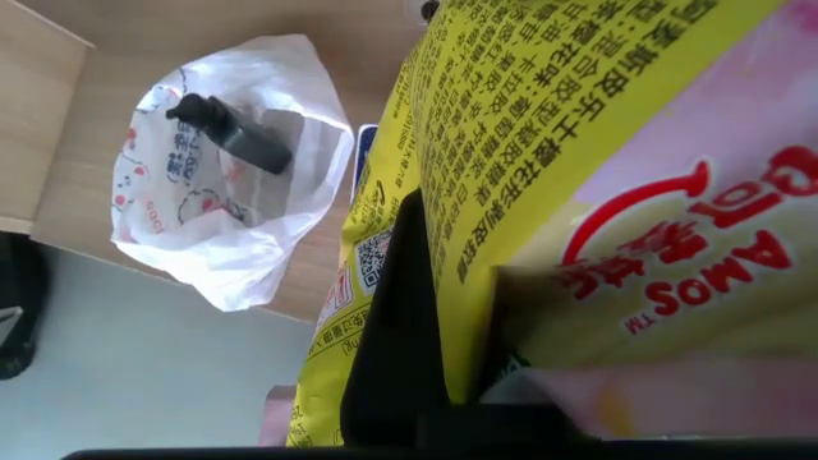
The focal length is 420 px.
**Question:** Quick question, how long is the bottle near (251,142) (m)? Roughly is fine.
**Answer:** 0.13

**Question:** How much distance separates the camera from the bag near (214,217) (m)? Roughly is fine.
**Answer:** 0.49

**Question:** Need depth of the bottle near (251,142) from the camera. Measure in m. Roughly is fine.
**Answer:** 0.44

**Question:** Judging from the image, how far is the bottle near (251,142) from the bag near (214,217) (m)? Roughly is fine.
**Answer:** 0.11

